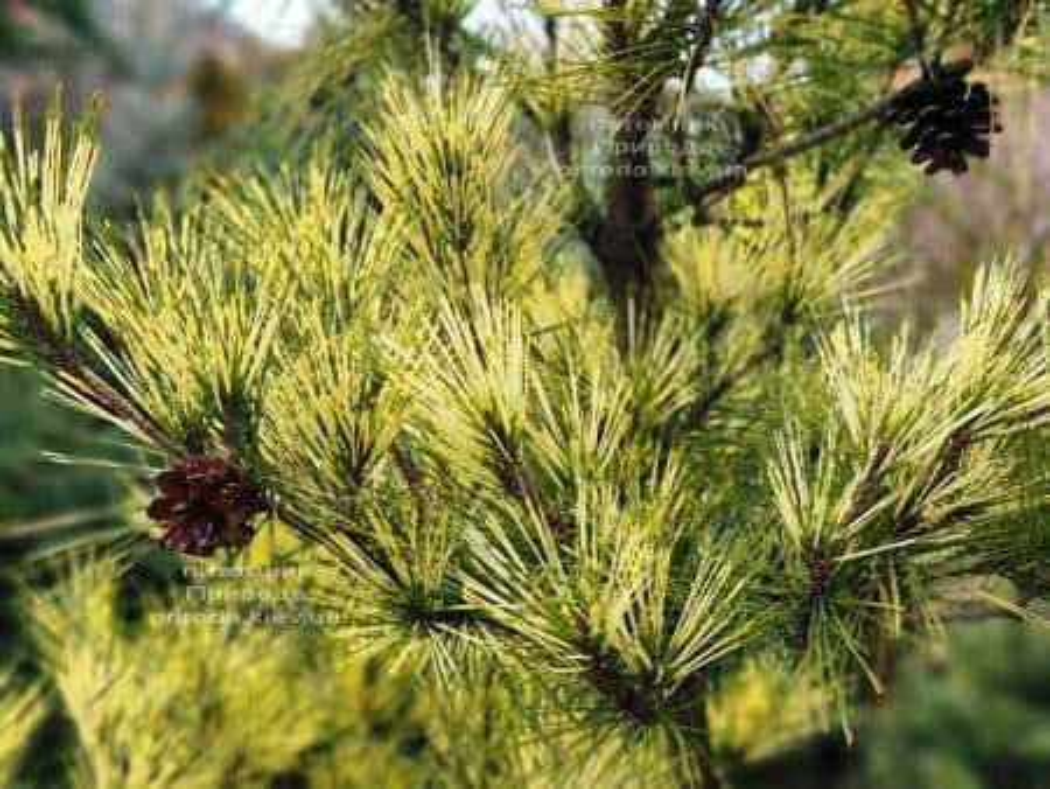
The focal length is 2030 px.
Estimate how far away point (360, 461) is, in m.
0.807
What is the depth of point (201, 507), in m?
0.793
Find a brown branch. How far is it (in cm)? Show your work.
Position in the image: (792, 148)
Edge pixels: (694, 192), (890, 101)
Apparent span = √((890 − 694)² + (192 − 101)²) = 216 px
Physical span ≈ 10.5 cm
Distance = focal length × physical span / apparent span = 2030 × 10.5 / 216 = 98.7 cm
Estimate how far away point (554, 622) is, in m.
0.777
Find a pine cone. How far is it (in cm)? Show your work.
Position in the image: (206, 507)
Edge pixels: (148, 510), (264, 505)
Apparent span = √((264 − 148)² + (510 − 505)²) = 116 px
Physical span ≈ 4.6 cm
Distance = focal length × physical span / apparent span = 2030 × 4.6 / 116 = 80.5 cm
